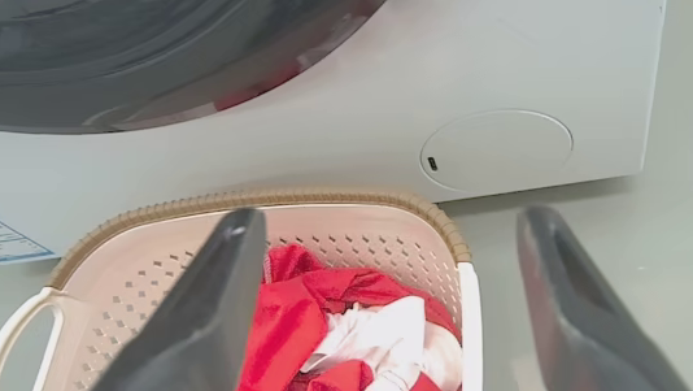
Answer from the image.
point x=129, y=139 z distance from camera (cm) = 45
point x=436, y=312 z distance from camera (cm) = 42
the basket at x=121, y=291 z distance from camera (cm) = 48
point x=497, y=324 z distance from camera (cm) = 48
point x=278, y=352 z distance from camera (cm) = 42
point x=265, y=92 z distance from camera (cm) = 37
